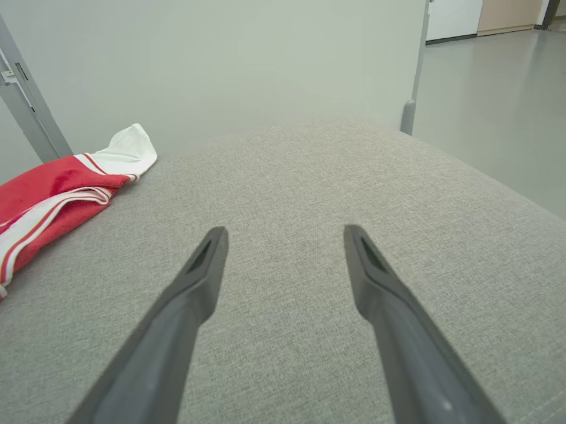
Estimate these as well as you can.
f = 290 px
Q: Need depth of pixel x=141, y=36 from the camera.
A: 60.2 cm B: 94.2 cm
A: A
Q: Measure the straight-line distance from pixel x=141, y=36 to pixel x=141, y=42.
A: 1.0 cm
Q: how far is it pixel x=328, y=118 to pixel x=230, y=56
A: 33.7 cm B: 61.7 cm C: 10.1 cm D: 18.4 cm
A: A
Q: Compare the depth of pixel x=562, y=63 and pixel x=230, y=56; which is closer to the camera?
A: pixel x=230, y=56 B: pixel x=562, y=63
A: A
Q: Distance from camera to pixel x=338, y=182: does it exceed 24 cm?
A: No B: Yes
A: B
